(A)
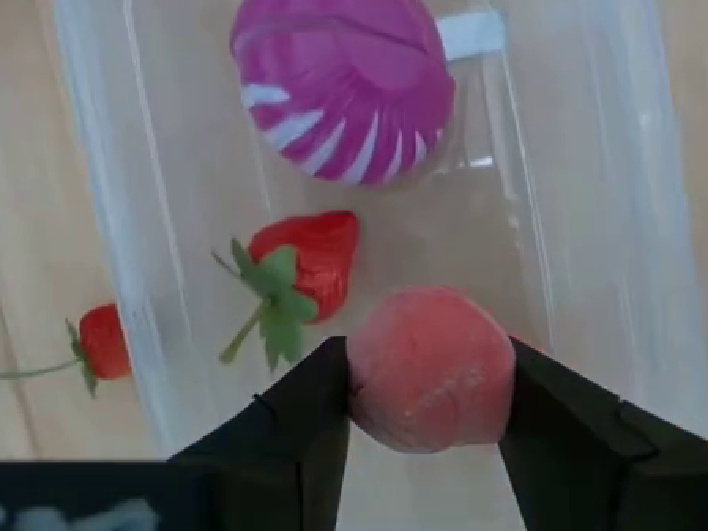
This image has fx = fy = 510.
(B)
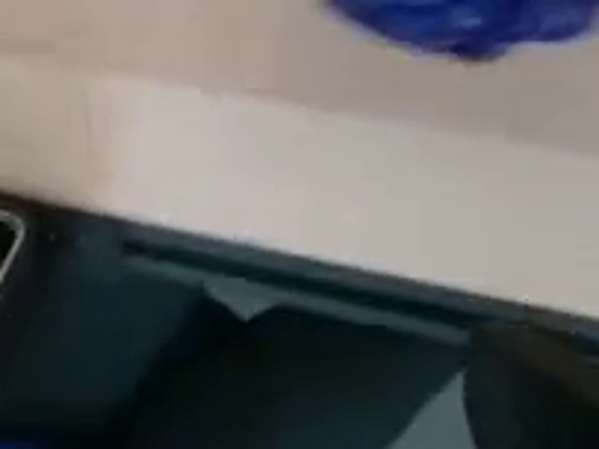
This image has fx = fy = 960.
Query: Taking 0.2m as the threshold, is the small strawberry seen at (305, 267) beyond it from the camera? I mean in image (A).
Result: no
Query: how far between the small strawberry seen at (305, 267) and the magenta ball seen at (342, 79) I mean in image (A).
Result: My estimate is 0.047m.
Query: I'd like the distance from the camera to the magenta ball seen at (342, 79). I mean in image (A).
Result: It's 0.111m away.
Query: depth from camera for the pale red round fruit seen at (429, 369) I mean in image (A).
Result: It's 0.085m away.
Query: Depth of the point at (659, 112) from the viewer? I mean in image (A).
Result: Around 0.139m.
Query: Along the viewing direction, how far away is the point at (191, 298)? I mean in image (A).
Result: Close to 0.176m.
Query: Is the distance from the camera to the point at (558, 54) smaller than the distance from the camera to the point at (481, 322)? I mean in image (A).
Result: no
